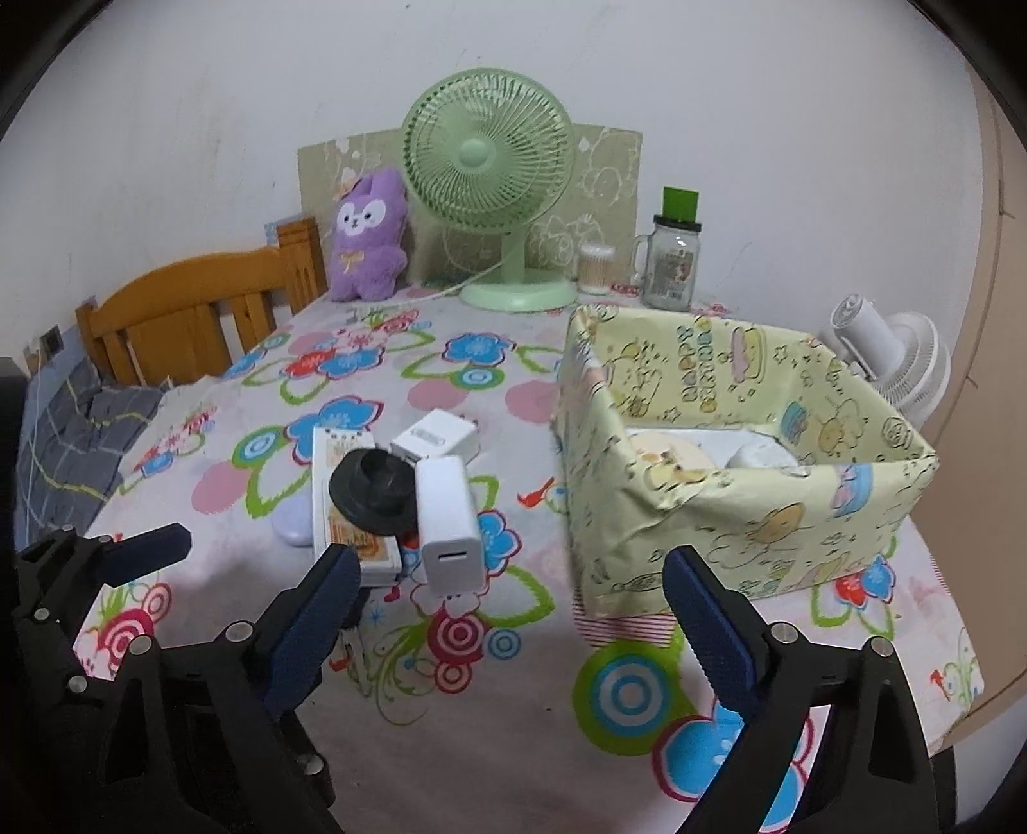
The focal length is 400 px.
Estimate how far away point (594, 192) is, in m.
0.548
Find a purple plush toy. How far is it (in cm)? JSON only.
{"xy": [365, 265], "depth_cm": 53.2}
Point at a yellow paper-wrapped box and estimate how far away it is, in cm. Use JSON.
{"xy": [771, 531], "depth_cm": 11.9}
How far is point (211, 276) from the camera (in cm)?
59.4
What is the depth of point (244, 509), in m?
0.227
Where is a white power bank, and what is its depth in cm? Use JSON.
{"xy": [447, 519], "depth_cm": 17.0}
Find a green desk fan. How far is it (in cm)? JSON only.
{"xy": [486, 140], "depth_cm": 33.9}
